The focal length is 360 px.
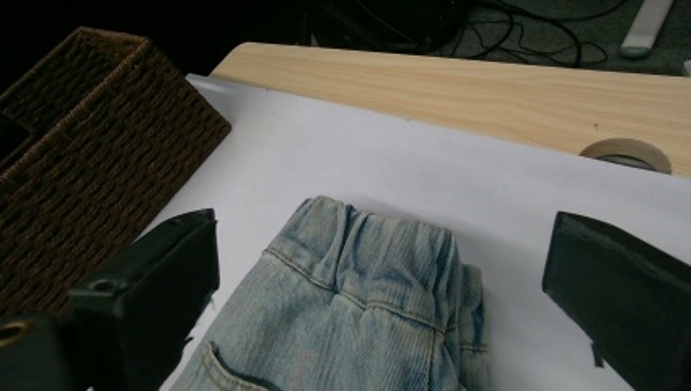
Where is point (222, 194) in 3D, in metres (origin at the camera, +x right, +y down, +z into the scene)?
(-0.121, -0.001, 0.350)

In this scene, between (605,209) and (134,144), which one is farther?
(134,144)

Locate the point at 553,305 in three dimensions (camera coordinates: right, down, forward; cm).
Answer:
(10.8, 5.7, 18.3)

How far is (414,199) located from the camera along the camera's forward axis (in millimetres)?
253

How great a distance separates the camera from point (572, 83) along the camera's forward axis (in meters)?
0.276

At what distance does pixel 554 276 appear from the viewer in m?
0.083

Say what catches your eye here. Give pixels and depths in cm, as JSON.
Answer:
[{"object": "round tape roll", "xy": [628, 150], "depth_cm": 24.0}, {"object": "basket", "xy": [88, 147], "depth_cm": 31.0}, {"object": "elastic waistband", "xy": [367, 269], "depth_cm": 17.5}]

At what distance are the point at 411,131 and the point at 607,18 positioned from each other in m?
1.265

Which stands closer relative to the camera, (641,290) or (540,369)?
(641,290)

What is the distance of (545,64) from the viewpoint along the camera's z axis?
3.758 ft

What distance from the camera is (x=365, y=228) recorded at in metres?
0.185

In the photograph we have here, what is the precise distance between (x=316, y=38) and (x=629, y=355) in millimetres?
1537

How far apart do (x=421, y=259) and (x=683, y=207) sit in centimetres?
14.4

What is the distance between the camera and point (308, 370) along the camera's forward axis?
0.187 meters

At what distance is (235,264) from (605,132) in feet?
0.962

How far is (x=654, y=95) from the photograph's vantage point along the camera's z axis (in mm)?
243

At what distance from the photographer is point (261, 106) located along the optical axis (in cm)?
40.8

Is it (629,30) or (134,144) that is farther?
(629,30)
